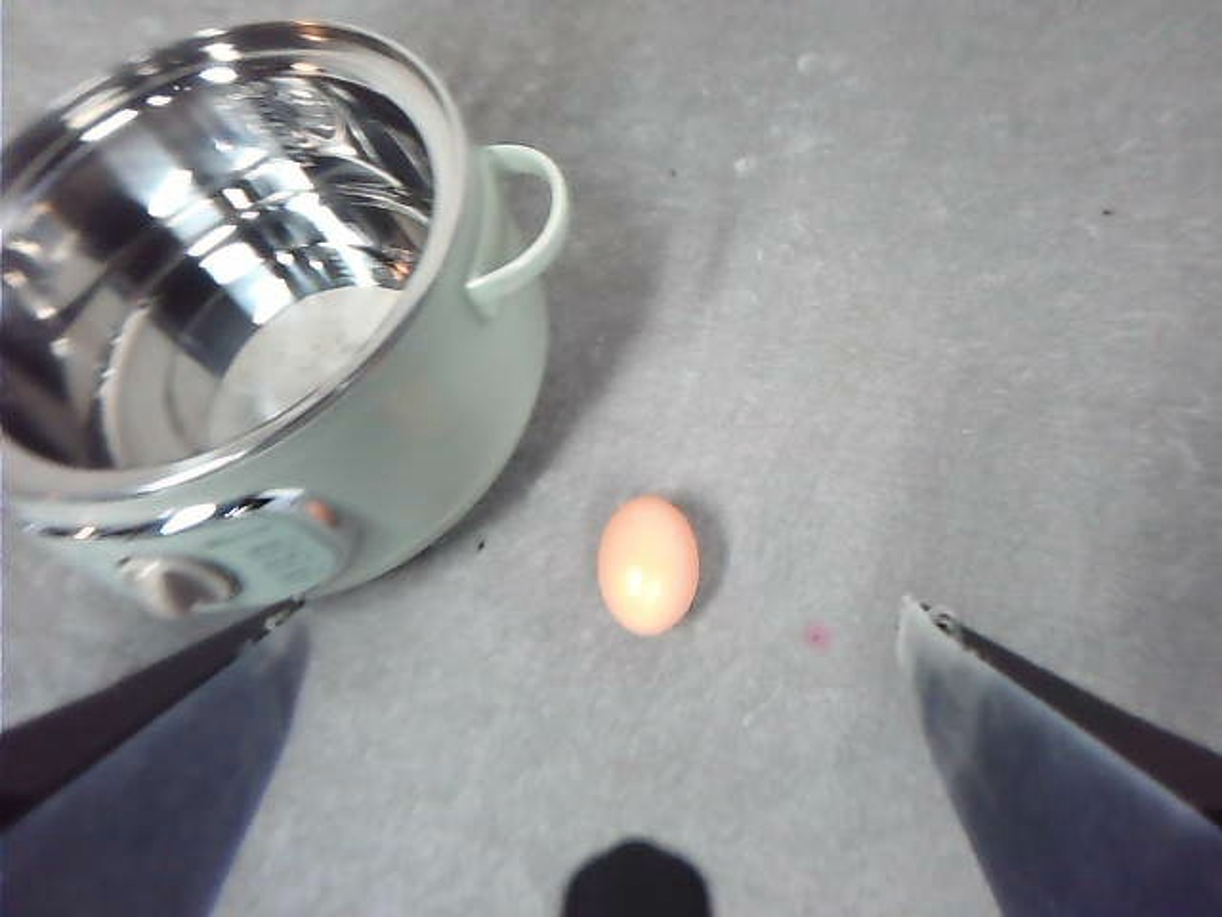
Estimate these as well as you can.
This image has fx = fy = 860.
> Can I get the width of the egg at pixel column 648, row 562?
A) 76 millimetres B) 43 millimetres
B)
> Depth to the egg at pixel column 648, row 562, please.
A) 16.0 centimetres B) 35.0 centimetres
B)
